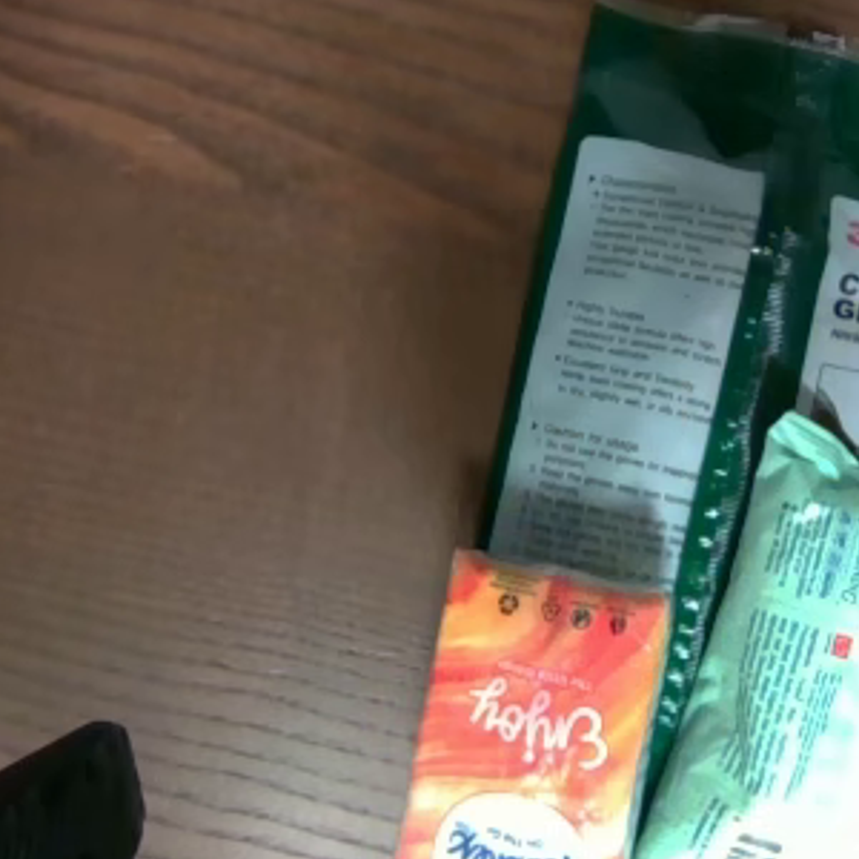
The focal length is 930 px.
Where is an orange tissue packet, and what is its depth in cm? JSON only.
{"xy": [534, 731], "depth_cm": 20.3}
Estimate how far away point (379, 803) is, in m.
0.244
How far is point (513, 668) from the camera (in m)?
0.206
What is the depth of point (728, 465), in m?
0.240
